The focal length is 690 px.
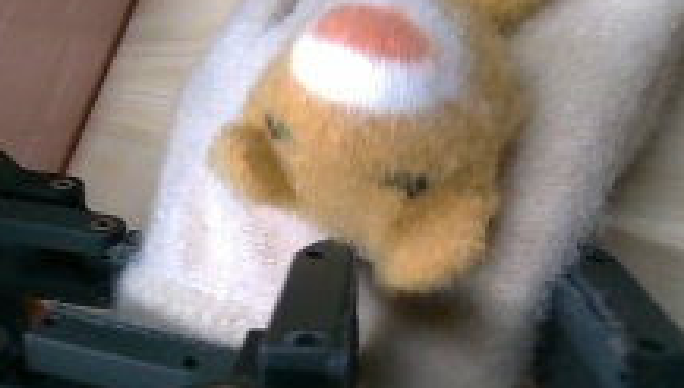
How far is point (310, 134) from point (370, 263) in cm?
2.2

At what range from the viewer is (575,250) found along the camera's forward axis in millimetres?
87

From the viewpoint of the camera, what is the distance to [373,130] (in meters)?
0.078

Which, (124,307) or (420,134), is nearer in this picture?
(420,134)

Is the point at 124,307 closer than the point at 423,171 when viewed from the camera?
No

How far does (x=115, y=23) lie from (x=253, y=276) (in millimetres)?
181

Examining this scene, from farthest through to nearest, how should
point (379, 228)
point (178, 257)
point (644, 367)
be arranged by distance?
1. point (178, 257)
2. point (379, 228)
3. point (644, 367)

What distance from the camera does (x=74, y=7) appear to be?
10.16 inches

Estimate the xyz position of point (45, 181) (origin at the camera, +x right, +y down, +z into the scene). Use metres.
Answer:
(-0.071, -0.003, 0.170)

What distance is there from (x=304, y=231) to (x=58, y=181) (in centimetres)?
9.2

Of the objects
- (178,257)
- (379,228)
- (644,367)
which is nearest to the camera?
(644,367)

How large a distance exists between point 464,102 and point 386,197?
14mm

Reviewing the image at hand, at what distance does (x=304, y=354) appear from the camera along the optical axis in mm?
67

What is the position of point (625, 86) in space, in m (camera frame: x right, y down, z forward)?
(0.037, -0.014, 0.089)

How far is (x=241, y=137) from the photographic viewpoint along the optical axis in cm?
9.0

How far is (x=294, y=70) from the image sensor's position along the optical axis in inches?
3.18

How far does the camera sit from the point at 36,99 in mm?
254

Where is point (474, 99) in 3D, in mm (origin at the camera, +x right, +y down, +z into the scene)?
(16, -11, 80)

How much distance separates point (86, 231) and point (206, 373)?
0.054 meters

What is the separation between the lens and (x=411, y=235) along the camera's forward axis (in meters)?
0.082

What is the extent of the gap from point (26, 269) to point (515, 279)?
0.119 m

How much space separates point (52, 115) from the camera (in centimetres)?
25.9
